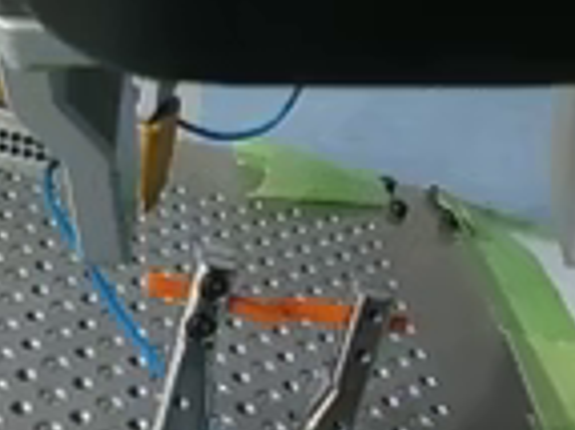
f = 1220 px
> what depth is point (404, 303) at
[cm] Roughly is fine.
about 56 cm
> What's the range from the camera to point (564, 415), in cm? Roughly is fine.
about 50 cm
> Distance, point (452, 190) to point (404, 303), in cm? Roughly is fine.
about 18 cm
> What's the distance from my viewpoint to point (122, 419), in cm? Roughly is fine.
about 42 cm
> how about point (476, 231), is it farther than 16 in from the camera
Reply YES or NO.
YES
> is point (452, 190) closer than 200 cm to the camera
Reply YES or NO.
YES
